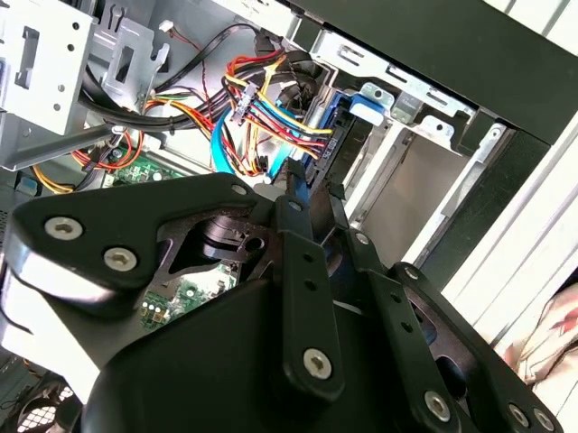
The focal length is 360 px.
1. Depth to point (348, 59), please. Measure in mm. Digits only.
164
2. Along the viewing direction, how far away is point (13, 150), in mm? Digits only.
209
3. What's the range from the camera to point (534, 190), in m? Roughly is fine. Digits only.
0.36
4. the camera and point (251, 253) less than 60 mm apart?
no
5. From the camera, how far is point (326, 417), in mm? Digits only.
63
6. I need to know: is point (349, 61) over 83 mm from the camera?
yes
